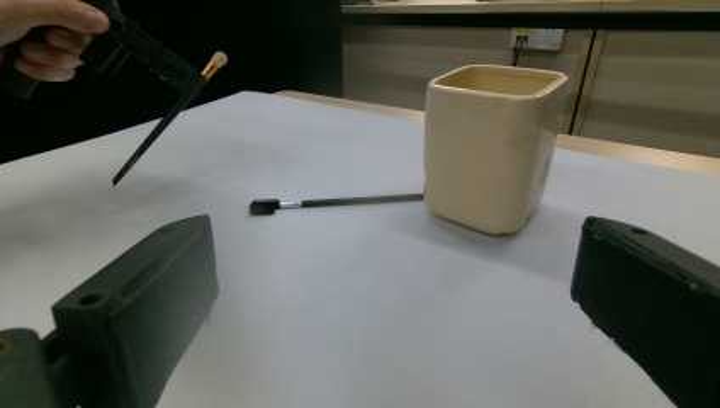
Which one's further back, the point at <624, 300> or the point at <540, 298>?
Options: the point at <624, 300> | the point at <540, 298>
Answer: the point at <540, 298>
Give the depth of the cup at <491, 143> relative to the camera.
Options: 34.7 centimeters | 24.5 centimeters
Answer: 24.5 centimeters
Next: the point at <489, 34> or the point at <542, 157>, which is closer to the camera?
Options: the point at <542, 157> | the point at <489, 34>
Answer: the point at <542, 157>
how much further back is the point at <145, 216> compared to the point at <331, 351>
Options: 27.9 centimeters | 13.7 centimeters | 57.1 centimeters
Answer: 13.7 centimeters
